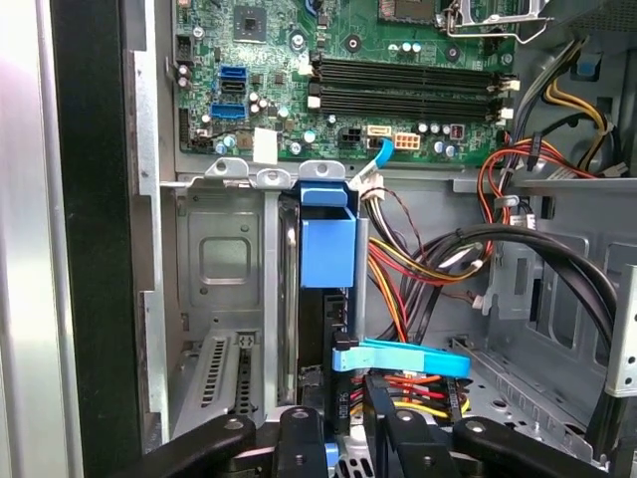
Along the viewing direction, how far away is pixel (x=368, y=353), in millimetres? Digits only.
151
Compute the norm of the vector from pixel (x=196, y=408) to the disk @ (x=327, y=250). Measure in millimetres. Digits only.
113
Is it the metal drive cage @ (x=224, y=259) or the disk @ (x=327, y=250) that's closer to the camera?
disk
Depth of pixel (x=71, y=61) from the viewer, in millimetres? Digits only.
114
